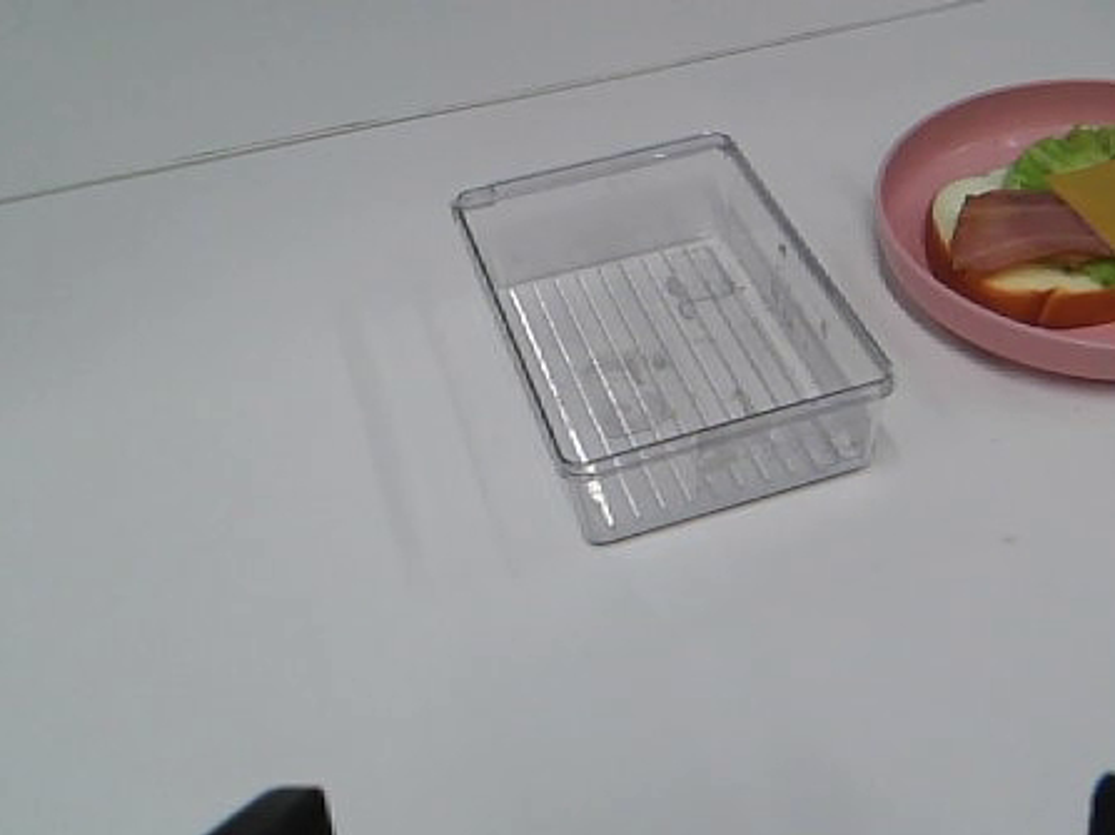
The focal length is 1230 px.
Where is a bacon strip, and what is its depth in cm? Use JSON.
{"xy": [1006, 225], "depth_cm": 54.5}
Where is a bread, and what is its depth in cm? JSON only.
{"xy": [1036, 292], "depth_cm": 53.3}
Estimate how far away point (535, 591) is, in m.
0.462
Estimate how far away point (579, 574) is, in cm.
46.8
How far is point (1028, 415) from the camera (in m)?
0.518
